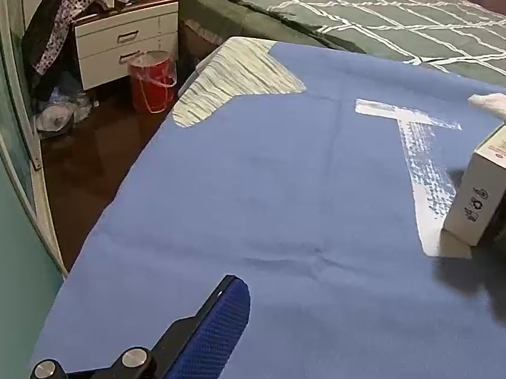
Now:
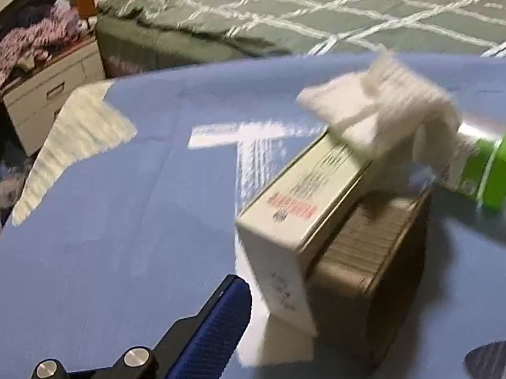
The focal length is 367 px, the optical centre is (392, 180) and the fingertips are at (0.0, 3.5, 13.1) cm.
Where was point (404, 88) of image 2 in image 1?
out of view
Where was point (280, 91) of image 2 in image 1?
[420, 91]
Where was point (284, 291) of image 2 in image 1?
[477, 205]
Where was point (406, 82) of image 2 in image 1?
out of view
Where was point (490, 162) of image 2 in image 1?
out of view
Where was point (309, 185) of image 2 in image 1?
out of view
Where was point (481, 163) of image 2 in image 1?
out of view
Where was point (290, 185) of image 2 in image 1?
[497, 144]
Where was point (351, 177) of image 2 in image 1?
out of view
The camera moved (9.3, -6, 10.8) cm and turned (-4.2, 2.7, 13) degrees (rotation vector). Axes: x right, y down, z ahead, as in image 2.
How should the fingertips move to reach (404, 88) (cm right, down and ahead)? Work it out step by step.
Same point in image 1: out of view, so can't triangulate
Estimated depth ≈ 15.9 cm
Right of the camera = (x - centre x) · depth / focal length = (404 - 392) · 15.9 / 367 = 0.5 cm
Down from the camera = (y - centre y) · depth / focal length = (88 - 180) · 15.9 / 367 = -4.0 cm
From the fingertips = (right, down, depth) - fingertips = (0.5, -4.0, 15.9) - (0.0, 3.5, 13.1) = (0.5, -7.5, 2.8) cm
Would the fingertips close on that exact spot? no
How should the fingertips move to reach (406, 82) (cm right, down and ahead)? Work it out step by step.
Same point in image 1: out of view, so can't triangulate
Estimated depth ≈ 16.2 cm
Right of the camera ≈ 0.6 cm
Down from the camera ≈ -4.5 cm
From the fingertips = (right, down, depth) - fingertips = (0.6, -4.5, 16.2) - (0.0, 3.5, 13.1) = (0.6, -8.0, 3.1) cm
Would the fingertips close on that exact spot? no
